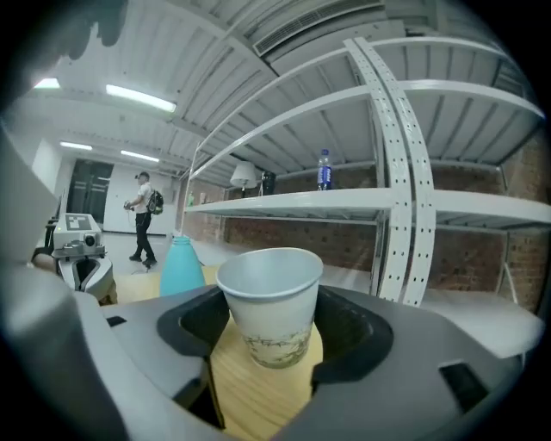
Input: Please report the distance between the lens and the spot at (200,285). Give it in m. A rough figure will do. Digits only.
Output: 0.17
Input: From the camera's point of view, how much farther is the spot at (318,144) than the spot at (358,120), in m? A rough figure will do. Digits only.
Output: 0.27
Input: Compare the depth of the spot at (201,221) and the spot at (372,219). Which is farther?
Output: spot at (201,221)
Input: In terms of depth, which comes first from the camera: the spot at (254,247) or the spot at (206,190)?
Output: spot at (254,247)
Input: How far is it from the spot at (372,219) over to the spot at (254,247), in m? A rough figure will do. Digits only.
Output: 1.19
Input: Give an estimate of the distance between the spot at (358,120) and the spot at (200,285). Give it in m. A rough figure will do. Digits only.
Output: 0.80
